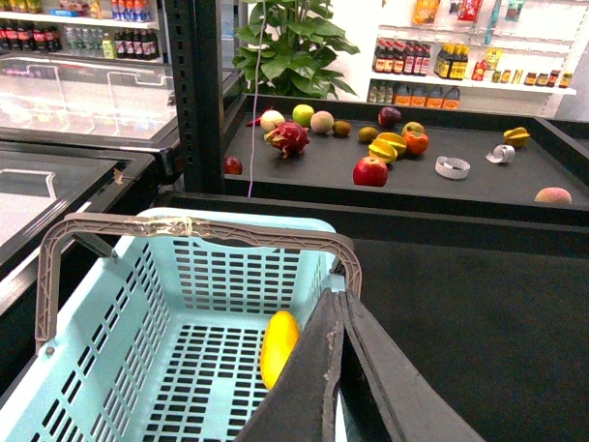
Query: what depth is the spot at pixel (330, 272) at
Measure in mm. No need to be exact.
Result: 465 mm
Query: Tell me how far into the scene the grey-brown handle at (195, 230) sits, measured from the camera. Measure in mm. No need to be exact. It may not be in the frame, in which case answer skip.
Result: 330 mm
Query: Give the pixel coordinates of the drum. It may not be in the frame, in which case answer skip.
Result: skip
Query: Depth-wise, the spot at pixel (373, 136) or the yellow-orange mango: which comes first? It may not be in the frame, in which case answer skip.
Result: the yellow-orange mango
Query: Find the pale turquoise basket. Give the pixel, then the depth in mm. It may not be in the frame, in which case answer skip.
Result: (104, 340), 430 mm
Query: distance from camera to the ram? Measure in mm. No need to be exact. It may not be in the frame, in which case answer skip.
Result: skip
